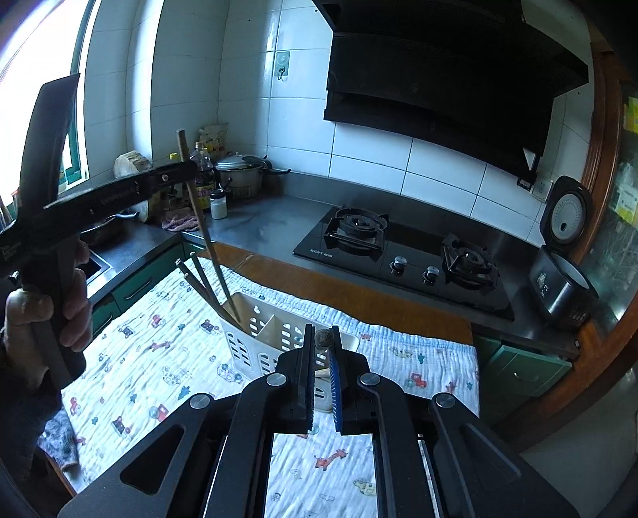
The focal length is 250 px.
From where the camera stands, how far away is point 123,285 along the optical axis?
0.602m

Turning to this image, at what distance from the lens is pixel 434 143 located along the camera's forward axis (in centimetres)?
75.6

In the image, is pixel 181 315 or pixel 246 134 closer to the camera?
pixel 181 315

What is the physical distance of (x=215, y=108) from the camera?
99.0 cm

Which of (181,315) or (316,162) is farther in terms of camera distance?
(316,162)

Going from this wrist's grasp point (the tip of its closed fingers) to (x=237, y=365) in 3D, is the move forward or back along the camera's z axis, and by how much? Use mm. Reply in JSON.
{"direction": "forward", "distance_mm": 256}

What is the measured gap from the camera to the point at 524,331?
1.786ft

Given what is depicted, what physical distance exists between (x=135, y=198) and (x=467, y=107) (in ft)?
3.161

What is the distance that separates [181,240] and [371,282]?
679 millimetres

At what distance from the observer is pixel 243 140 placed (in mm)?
1076

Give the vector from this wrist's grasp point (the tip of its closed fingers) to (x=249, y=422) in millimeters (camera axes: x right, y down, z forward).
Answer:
(-20, 6, -71)

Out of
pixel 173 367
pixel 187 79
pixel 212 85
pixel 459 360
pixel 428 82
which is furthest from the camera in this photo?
pixel 212 85

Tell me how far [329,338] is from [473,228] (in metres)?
1.038

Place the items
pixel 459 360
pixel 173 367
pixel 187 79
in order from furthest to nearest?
pixel 187 79 → pixel 459 360 → pixel 173 367

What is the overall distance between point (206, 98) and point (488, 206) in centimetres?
140.5

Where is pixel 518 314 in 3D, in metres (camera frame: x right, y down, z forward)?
(0.661, 0.140, 0.603)

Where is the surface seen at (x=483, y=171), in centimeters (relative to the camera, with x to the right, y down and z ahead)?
(67.1, -40.7, 77.2)

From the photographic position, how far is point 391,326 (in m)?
0.522

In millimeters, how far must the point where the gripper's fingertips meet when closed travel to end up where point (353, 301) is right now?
455

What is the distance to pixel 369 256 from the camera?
76.7cm

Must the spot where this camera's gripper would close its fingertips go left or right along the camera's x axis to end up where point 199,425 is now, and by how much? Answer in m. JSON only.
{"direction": "left", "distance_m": 0.035}

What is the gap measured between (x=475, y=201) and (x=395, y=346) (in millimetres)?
775

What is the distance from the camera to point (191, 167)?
6.90 inches

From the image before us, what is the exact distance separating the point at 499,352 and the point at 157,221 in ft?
4.289

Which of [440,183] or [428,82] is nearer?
[428,82]

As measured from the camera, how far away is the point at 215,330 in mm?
460

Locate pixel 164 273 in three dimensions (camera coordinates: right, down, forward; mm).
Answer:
(-559, 8, 773)
